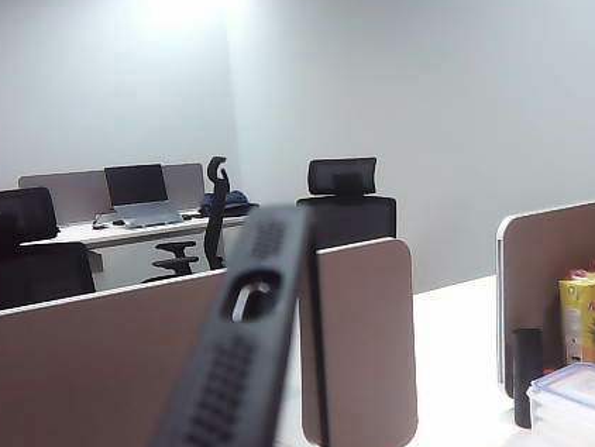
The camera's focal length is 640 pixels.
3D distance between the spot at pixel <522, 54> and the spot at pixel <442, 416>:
80.1 inches
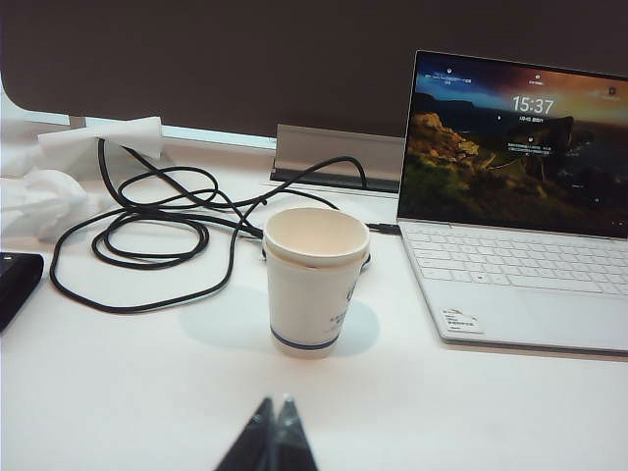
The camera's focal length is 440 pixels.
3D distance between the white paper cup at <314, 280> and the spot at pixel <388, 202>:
13.3 inches
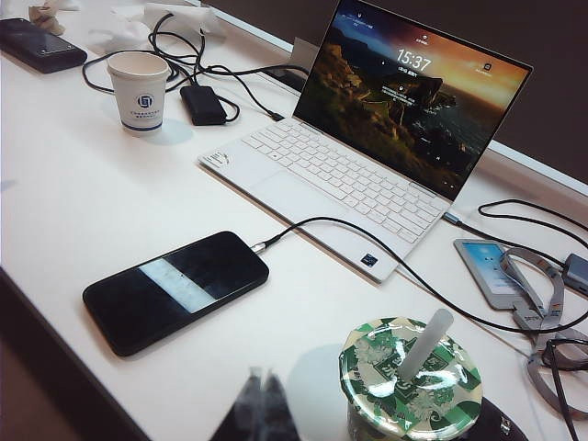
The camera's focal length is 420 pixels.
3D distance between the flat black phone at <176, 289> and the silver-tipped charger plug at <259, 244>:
4.2 inches
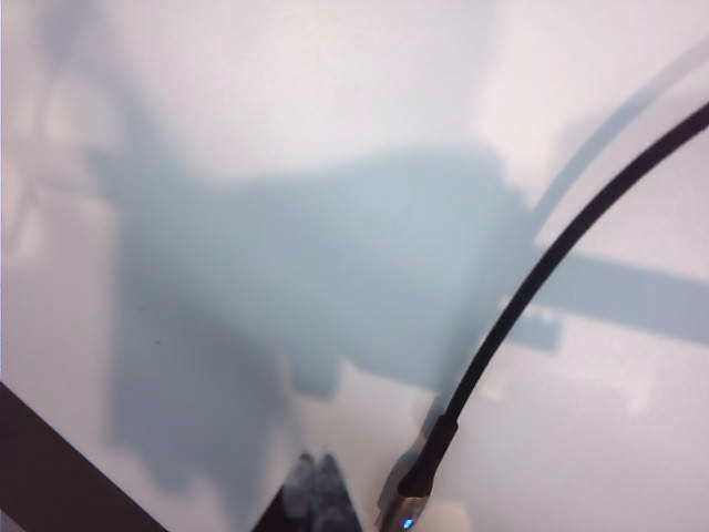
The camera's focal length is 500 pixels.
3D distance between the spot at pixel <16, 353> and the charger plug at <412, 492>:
5.7 inches
